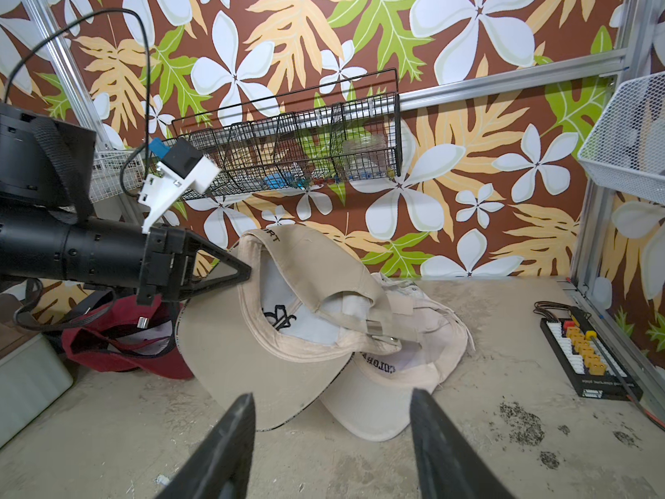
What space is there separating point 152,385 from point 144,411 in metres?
0.055

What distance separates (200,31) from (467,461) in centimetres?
80.6

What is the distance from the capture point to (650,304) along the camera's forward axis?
46.0 centimetres

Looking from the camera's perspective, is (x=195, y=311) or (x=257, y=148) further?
(x=257, y=148)

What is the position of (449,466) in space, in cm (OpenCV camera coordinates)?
(2.8, 4.8, 6.7)

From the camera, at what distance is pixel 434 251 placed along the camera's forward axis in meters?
0.703

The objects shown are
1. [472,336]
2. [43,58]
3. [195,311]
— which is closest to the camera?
[195,311]

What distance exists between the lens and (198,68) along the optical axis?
0.649 metres

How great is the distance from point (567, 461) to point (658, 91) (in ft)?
1.361

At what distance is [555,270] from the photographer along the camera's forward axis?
0.650 meters

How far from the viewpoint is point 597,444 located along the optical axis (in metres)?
0.338

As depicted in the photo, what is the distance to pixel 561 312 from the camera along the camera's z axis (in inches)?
20.09

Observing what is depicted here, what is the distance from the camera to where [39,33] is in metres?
0.682

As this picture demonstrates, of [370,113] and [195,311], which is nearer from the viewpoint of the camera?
[195,311]

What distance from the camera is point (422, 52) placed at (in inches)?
21.02

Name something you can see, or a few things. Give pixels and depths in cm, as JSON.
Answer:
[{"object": "small metal buckle", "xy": [382, 338], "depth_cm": 33.8}, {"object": "beige baseball cap", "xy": [244, 346], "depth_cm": 32.0}]

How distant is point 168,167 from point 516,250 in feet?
2.308

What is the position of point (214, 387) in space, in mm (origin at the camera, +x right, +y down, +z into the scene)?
(-132, 144, 312)
